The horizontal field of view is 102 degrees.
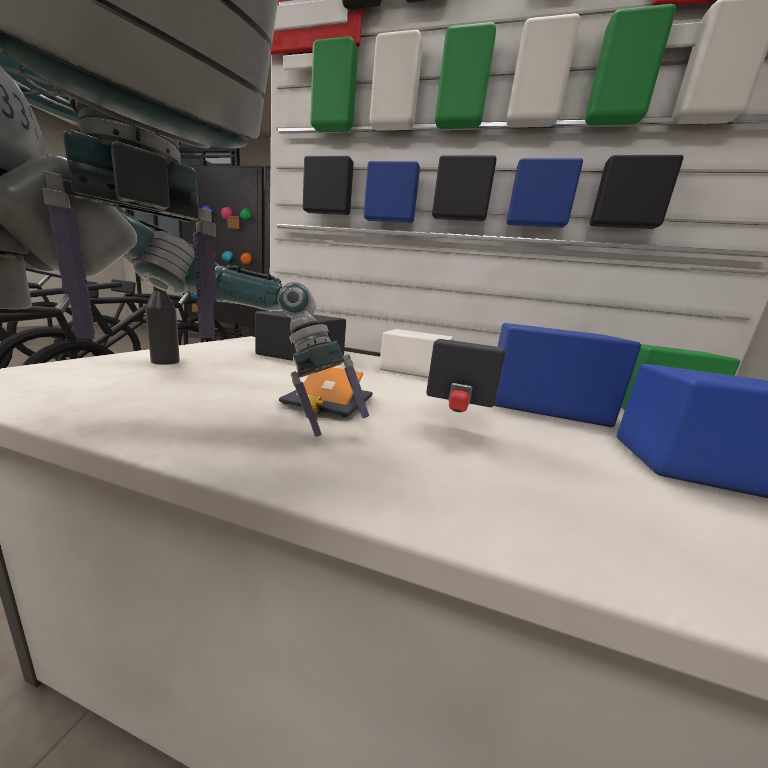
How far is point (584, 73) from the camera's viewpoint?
1.13 meters

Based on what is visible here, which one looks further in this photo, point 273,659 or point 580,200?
point 580,200

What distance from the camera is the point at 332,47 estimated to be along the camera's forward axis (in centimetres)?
124.0

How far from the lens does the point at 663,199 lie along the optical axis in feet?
3.51

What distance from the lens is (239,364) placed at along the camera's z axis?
39.44 inches

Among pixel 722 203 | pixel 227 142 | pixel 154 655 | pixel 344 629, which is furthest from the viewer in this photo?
pixel 722 203

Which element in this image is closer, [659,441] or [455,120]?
[659,441]

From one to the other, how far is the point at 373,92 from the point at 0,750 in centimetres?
224.9

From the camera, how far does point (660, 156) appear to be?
1048mm

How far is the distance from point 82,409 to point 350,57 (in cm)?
155.9

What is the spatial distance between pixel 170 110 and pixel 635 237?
1.58 meters

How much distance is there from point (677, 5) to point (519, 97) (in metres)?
0.51

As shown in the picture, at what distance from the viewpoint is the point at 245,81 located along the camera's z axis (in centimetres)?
10.9

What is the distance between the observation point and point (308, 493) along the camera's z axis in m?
0.41

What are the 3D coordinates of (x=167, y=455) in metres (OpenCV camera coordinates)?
(-0.318, 0.105, 0.457)

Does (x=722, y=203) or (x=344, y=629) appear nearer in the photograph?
(x=344, y=629)

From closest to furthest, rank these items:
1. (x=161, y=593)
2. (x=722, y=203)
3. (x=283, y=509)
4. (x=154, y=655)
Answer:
(x=283, y=509)
(x=161, y=593)
(x=154, y=655)
(x=722, y=203)

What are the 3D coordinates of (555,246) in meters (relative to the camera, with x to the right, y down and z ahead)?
(0.703, -0.563, 1.272)

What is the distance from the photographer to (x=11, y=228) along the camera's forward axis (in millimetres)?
250

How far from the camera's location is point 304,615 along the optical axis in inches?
19.34

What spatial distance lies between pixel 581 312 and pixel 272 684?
152.0 centimetres

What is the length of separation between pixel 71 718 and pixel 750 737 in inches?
53.38

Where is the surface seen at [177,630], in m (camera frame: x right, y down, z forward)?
(-0.397, 0.474, 0.597)
